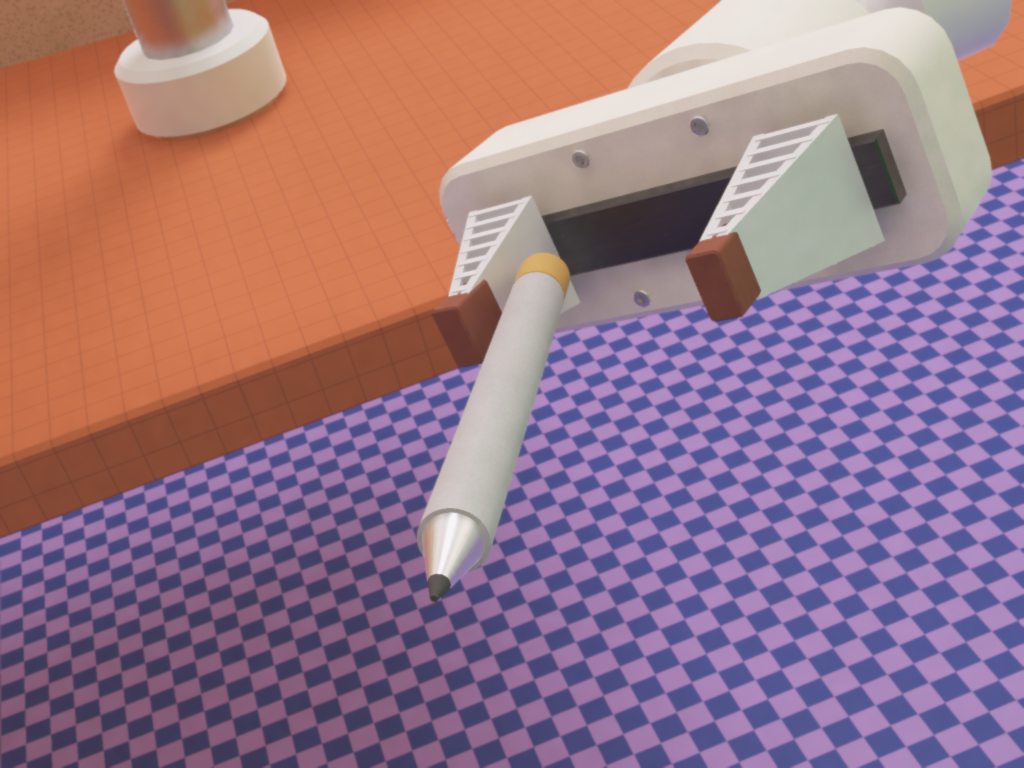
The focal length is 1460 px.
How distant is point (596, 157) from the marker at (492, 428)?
11.2 cm
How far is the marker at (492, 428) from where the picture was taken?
26.7 cm
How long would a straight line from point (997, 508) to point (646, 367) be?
52.7 cm
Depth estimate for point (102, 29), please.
83.0 cm
